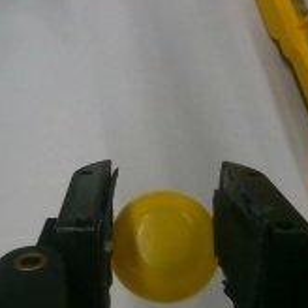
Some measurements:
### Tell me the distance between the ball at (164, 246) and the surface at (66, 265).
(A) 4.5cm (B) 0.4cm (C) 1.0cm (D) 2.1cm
(D)

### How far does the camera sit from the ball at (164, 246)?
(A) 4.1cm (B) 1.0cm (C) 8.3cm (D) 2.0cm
(C)

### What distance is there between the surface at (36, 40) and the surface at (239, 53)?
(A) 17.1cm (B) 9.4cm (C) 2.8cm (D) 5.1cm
(A)

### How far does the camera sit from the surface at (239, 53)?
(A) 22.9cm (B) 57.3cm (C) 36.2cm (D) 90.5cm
(C)

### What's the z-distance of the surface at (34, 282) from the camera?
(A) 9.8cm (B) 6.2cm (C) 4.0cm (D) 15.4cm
(B)

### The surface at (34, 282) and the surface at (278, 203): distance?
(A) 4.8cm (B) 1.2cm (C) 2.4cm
(A)

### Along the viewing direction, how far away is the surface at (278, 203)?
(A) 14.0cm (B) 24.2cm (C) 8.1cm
(C)

